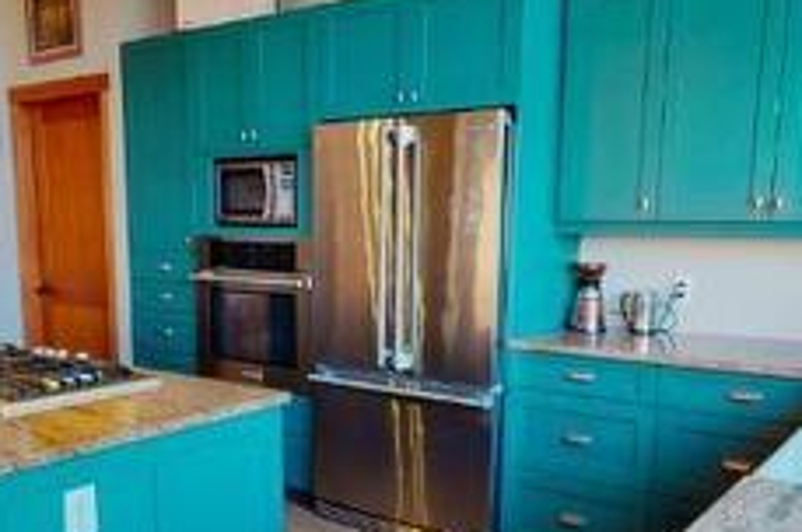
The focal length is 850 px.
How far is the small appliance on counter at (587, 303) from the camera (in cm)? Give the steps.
Edge pixels: (588, 261), (585, 336)
Physical size ~ 30.5 cm
Size in pixels = sqrt((588 - 585)**2 + (336 - 261)**2) = 75 px
Depth = focal length * physical size / size in pixels = 850 * 30.5 / 75 = 345.7 cm
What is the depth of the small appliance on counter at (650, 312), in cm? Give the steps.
Edge pixels: (618, 298), (687, 298)
Physical size ~ 27.6 cm
Size in pixels = 687 - 618 = 69 px
Depth = focal length * physical size / size in pixels = 850 * 27.6 / 69 = 340.0 cm
